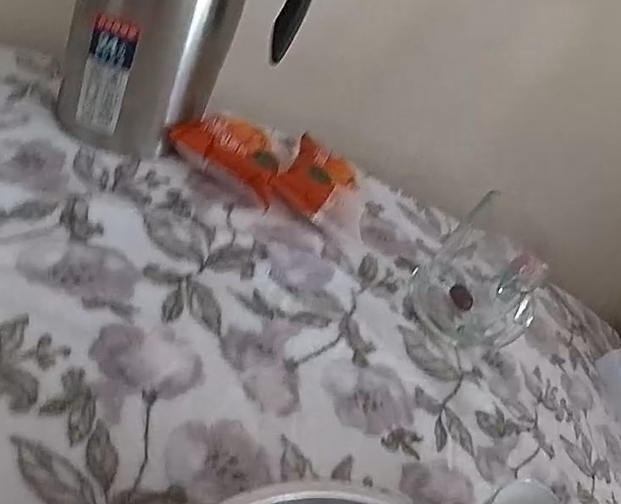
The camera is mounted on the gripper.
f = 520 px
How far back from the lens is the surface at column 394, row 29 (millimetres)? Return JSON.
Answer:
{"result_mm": 500}
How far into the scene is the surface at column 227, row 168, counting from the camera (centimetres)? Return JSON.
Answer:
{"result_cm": 41.4}
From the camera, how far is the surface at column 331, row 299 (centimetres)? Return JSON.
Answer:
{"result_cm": 39.5}
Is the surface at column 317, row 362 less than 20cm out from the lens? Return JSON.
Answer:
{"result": false}
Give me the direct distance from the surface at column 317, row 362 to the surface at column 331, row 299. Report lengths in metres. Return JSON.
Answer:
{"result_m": 0.063}
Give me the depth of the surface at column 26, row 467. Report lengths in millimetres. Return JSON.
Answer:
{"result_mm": 209}
